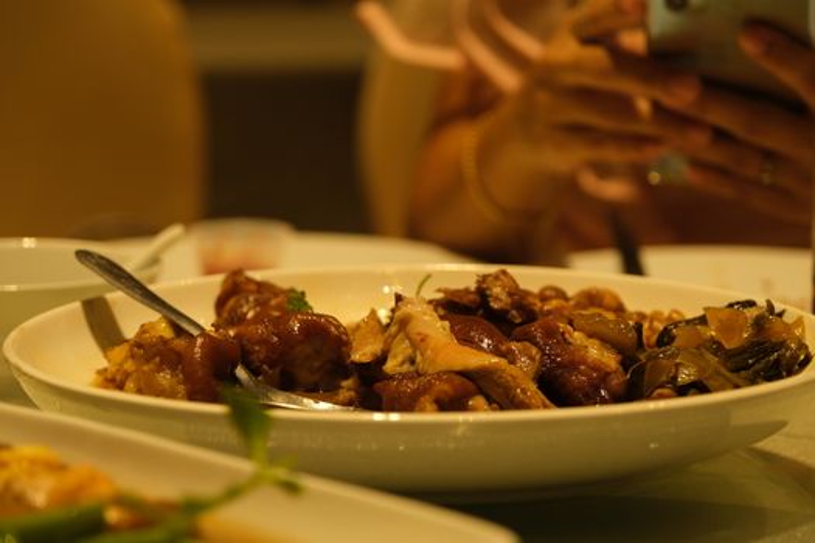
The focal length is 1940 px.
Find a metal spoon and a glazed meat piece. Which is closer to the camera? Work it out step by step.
Metal spoon: pixel (196, 329), depth ≈ 71.1 cm
Glazed meat piece: pixel (454, 356), depth ≈ 64.2 cm
Depths: 64.2 < 71.1
Answer: glazed meat piece
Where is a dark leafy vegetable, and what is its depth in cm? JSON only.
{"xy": [721, 352], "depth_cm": 67.9}
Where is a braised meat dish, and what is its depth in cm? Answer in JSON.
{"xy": [463, 351], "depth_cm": 64.4}
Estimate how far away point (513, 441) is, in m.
0.588
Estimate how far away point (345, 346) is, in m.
0.682
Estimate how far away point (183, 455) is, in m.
0.536
